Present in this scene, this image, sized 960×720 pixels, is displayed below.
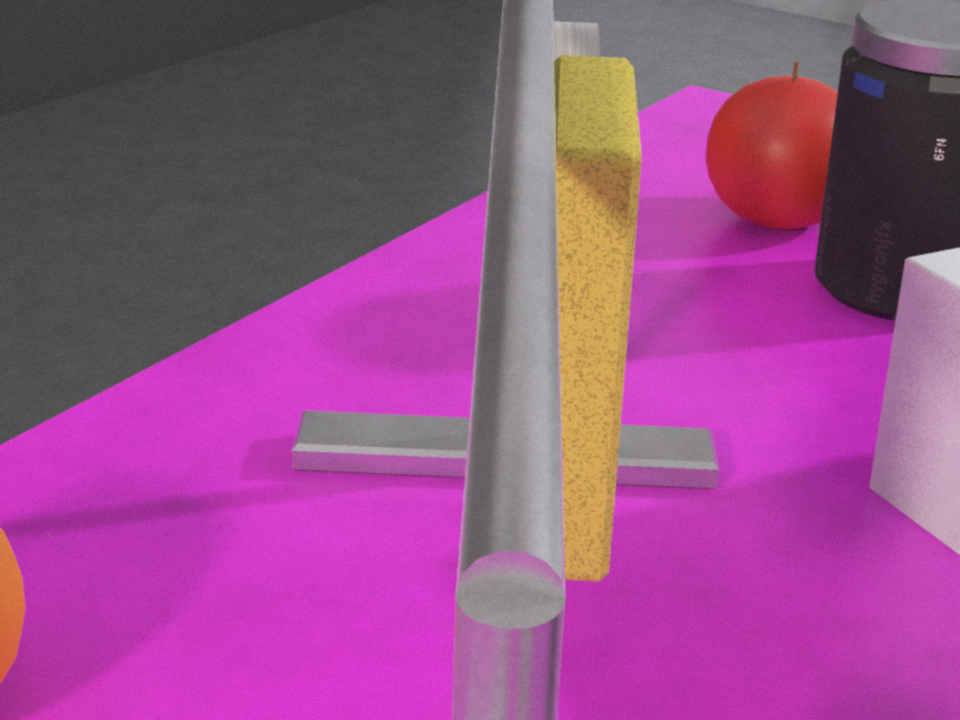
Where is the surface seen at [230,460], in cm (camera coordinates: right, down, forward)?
(-9.5, 3.8, 65.2)

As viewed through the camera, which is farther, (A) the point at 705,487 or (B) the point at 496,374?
(A) the point at 705,487

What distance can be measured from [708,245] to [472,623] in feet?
2.273

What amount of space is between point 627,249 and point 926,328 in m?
0.277

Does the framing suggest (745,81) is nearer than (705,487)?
No

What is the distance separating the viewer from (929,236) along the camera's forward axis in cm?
75.8

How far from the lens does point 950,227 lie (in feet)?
2.480

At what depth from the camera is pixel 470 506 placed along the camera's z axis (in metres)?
0.194

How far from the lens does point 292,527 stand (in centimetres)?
61.1

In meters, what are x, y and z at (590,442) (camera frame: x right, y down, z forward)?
(0.024, 0.018, 0.377)

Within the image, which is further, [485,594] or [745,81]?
[745,81]

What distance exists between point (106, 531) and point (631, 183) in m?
0.319

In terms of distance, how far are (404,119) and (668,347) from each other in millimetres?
2879

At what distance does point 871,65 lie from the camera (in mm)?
748

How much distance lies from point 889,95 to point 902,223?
0.190 feet

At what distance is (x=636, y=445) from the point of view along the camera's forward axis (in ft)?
2.128

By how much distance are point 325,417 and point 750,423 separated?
17.2 centimetres

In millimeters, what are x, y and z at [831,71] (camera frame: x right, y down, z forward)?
(819, -672, 3986)

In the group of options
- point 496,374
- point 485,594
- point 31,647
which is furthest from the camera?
point 31,647

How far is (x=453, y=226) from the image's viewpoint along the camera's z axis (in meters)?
0.869

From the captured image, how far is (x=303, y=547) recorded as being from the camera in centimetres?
60.0

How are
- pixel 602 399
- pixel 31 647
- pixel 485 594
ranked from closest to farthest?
pixel 485 594
pixel 602 399
pixel 31 647

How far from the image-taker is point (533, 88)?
12.77 inches
